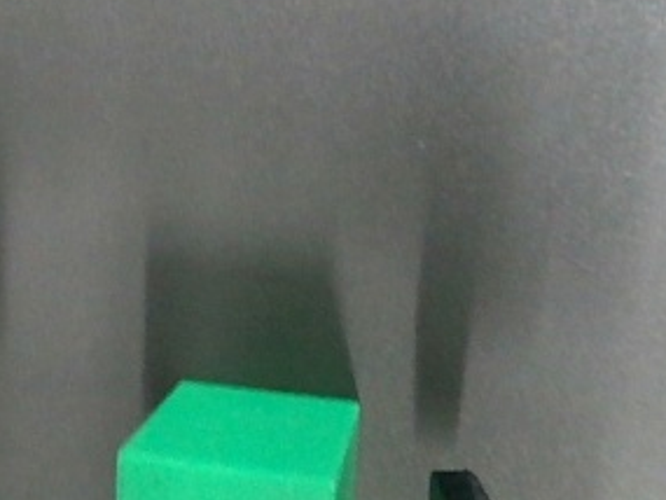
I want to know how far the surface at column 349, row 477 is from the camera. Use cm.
16.1 cm
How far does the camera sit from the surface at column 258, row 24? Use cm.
15.8 cm
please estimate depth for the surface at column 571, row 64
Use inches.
6.0 in
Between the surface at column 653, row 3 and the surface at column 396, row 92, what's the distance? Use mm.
43 mm
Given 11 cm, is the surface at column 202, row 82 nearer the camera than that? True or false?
false
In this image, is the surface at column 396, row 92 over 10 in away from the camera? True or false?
false
